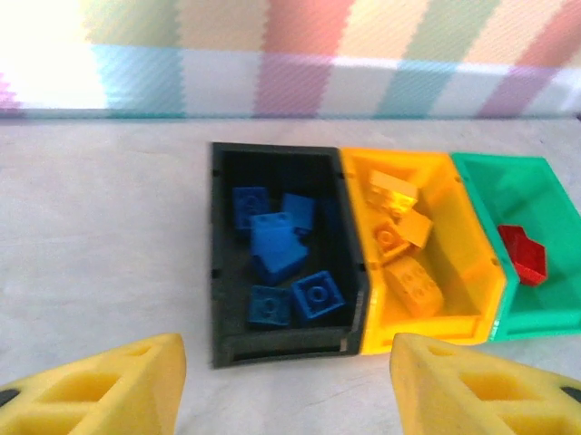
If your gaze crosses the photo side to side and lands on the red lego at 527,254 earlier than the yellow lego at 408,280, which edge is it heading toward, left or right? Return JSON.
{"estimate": "left"}

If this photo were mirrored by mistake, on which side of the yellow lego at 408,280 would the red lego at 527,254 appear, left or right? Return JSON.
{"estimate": "left"}

